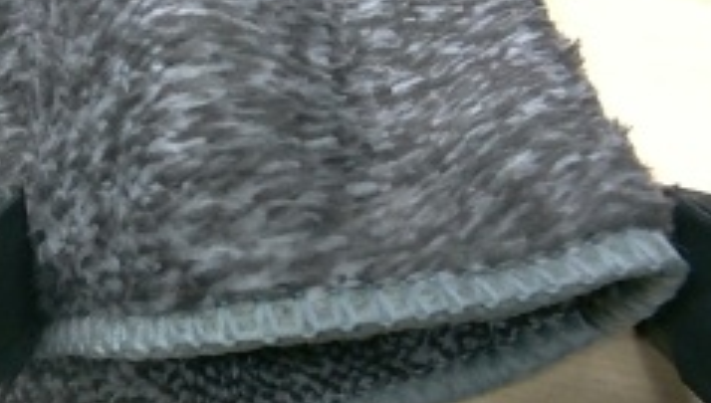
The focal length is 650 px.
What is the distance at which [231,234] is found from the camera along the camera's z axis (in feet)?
0.206

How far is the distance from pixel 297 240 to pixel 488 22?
0.190 ft

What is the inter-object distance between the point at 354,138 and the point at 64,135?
0.035 meters

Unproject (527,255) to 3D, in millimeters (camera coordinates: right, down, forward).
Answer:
(18, 6, 73)

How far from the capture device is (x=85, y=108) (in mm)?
72

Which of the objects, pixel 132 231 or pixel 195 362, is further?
pixel 195 362

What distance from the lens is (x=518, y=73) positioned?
9.7 cm

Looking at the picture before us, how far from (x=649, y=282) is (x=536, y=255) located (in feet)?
0.049

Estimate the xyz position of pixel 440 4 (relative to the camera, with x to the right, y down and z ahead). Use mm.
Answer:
(13, -32, 106)

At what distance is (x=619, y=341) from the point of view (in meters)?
0.104

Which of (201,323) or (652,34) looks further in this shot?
(652,34)

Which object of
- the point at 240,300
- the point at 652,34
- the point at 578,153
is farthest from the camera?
the point at 652,34

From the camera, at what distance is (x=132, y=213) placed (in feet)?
0.214

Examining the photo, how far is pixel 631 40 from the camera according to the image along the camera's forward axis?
0.130 m

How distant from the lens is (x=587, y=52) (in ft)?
0.421

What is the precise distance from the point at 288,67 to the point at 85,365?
0.144 feet

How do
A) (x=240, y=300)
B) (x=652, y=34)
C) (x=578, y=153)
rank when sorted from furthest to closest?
(x=652, y=34) → (x=578, y=153) → (x=240, y=300)

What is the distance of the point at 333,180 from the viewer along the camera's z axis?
71mm

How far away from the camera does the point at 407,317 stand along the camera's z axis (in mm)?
65

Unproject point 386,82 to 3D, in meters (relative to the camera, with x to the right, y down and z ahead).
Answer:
(0.004, -0.017, 0.092)

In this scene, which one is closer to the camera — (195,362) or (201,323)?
(201,323)

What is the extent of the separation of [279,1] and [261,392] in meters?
0.053
